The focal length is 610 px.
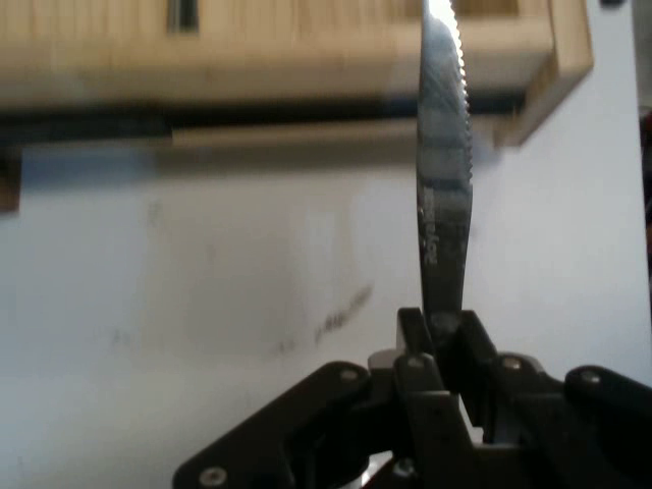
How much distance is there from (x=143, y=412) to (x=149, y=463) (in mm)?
28

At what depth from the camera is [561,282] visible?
1.190ft

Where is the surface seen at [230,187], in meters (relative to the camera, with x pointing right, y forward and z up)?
(-0.057, 0.368, 0.033)

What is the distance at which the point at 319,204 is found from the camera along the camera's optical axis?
1.206 ft

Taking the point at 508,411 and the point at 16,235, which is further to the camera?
the point at 16,235

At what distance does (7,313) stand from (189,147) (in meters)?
0.139

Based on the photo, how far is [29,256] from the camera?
14.07 inches

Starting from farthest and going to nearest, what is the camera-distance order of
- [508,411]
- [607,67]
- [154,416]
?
[607,67]
[154,416]
[508,411]

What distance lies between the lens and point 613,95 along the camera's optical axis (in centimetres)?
38.6

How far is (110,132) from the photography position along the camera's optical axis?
31.0 cm

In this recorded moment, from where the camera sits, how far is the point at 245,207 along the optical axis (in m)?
0.366

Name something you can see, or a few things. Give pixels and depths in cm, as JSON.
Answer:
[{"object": "blade", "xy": [446, 153], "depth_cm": 16.4}]

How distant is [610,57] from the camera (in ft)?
1.283

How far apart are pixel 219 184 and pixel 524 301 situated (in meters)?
0.192

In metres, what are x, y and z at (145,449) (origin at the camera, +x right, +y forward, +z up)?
(-0.100, 0.343, -0.114)

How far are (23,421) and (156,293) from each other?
0.319 feet

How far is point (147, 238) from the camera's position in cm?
36.1

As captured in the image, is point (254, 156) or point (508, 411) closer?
point (508, 411)
